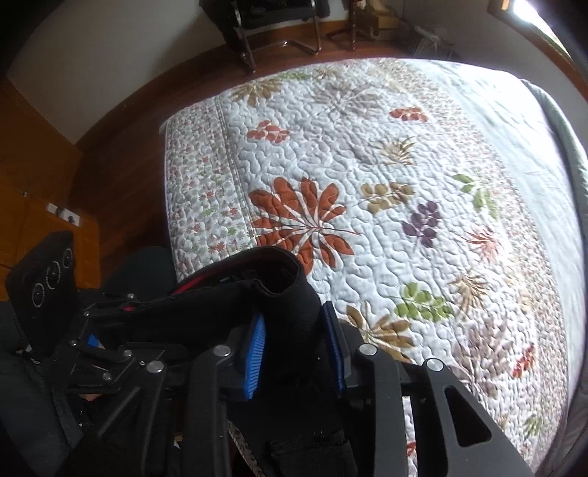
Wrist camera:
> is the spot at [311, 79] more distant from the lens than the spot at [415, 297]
Yes
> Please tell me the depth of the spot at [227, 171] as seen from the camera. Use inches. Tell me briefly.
Somewhere near 15.3 inches.
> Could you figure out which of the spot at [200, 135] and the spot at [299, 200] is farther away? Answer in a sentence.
The more distant is the spot at [200, 135].
